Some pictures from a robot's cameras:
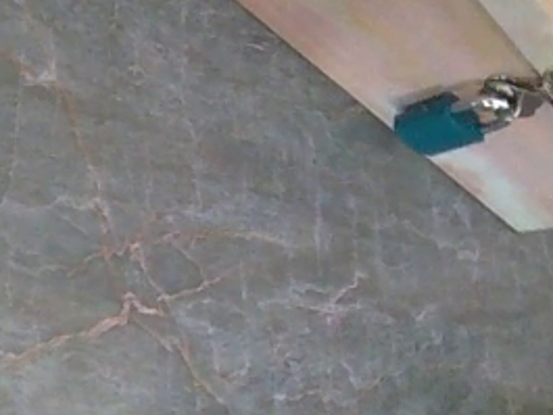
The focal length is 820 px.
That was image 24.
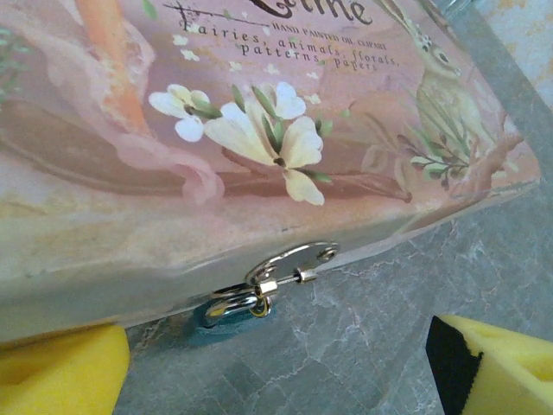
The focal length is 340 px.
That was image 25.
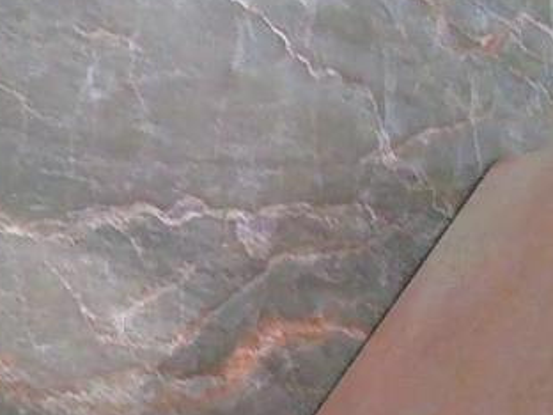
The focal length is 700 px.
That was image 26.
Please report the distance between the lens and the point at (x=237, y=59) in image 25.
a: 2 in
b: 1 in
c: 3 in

c

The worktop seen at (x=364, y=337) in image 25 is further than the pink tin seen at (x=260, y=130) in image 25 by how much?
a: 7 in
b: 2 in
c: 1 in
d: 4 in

d

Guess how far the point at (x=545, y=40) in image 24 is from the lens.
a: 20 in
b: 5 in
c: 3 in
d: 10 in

d

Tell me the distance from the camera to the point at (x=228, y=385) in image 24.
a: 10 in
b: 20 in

a

